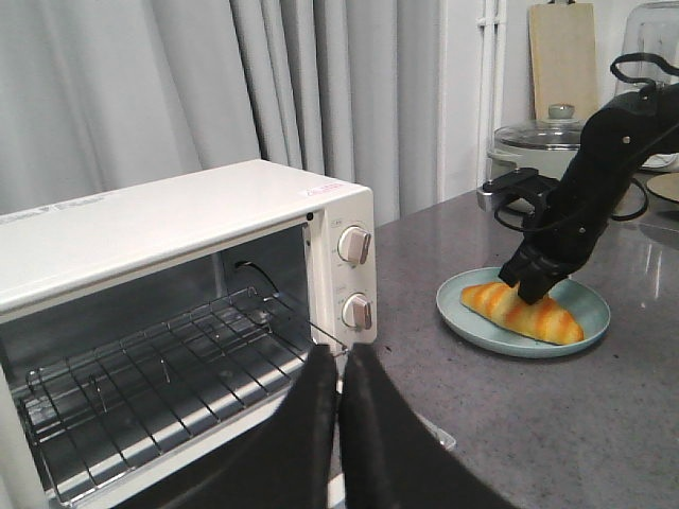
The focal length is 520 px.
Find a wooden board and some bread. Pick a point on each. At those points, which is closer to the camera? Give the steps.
Wooden board: at (562, 54), depth ≈ 121.6 cm
Bread: at (522, 312), depth ≈ 60.5 cm
Depths: 60.5 < 121.6
Answer: bread
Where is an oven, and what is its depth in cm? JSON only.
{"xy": [160, 223], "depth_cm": 44.3}
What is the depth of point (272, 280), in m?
0.574
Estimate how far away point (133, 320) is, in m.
0.570
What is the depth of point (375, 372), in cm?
9.7
